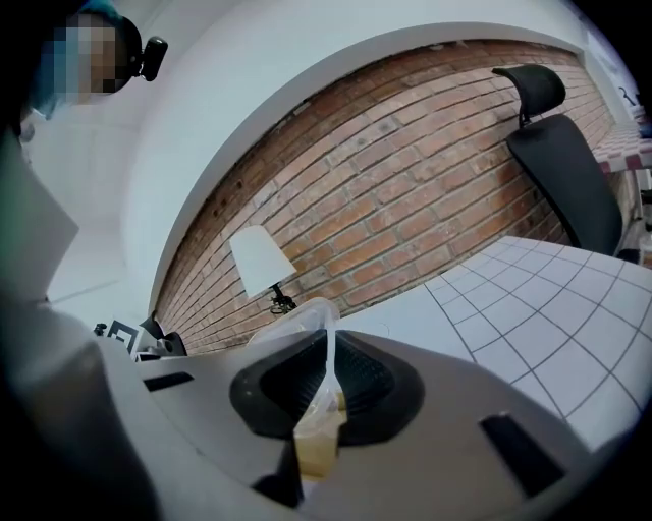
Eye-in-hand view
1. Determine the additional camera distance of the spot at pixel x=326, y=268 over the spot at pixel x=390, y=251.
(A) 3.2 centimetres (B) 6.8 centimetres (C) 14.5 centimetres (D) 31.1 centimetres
(B)
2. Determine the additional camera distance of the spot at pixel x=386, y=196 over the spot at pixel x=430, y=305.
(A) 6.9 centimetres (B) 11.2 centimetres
(B)
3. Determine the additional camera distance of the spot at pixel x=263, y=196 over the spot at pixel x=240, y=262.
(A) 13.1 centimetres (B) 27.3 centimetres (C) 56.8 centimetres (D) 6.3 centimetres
(A)
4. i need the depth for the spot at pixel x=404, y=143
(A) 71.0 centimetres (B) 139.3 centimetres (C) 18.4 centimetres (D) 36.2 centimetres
(D)
